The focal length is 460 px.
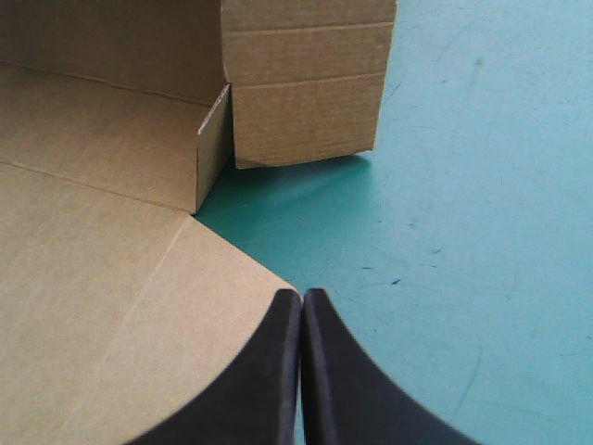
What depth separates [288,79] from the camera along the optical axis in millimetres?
269

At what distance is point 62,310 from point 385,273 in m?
0.193

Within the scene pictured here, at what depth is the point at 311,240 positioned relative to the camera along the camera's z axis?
293mm

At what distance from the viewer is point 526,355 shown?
0.246 metres

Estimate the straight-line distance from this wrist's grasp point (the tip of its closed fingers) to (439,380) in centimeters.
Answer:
15.3

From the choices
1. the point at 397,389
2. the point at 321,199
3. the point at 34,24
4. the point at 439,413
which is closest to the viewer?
the point at 397,389

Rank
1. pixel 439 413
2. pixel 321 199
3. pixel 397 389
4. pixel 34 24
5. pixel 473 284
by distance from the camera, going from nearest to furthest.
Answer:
1. pixel 397 389
2. pixel 439 413
3. pixel 473 284
4. pixel 321 199
5. pixel 34 24

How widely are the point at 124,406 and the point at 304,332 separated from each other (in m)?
0.188

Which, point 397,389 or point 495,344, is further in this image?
point 495,344

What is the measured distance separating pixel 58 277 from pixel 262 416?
0.858ft

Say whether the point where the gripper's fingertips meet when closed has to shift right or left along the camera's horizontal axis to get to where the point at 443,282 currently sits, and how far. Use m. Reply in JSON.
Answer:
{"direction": "right", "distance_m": 0.086}

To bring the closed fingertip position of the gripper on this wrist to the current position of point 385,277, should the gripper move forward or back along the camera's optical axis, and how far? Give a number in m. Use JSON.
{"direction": "forward", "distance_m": 0.153}

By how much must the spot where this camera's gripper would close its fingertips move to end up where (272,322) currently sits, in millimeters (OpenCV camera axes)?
(-6, -6, -24)

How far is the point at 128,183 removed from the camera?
1.068 feet

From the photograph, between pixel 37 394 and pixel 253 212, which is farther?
pixel 253 212

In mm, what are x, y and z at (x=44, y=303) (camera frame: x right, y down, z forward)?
(-150, 61, 276)

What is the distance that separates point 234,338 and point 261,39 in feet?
0.546

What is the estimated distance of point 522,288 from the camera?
0.876 ft

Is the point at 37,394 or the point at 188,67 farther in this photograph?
the point at 188,67

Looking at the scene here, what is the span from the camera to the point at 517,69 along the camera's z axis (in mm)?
372

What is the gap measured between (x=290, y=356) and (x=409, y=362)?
0.595ft

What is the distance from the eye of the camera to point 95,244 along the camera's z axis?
0.976 feet

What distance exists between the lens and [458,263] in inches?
10.94

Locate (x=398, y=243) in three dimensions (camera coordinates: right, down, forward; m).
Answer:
(0.065, 0.027, 0.288)

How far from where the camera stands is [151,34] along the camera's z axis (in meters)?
0.339

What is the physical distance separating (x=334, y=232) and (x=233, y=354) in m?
0.097

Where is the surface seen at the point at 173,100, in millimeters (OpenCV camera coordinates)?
(-99, -82, 374)
